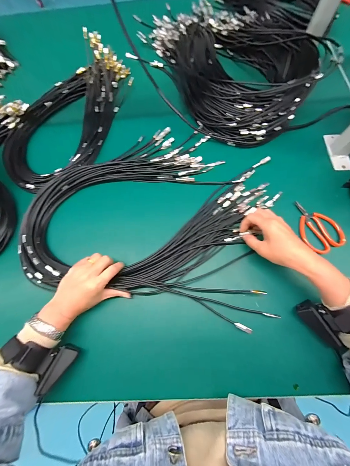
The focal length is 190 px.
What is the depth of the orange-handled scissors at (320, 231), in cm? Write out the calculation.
Edges: (294, 204), (345, 242)
True span parallel to the image plane ~ 13.0 cm
Span in pixels = sqrt((345 - 294)**2 + (242 - 204)**2) = 64 px
Depth = focal length * true span / span in pixels = 190 * 13.0 / 64 = 38.6 cm
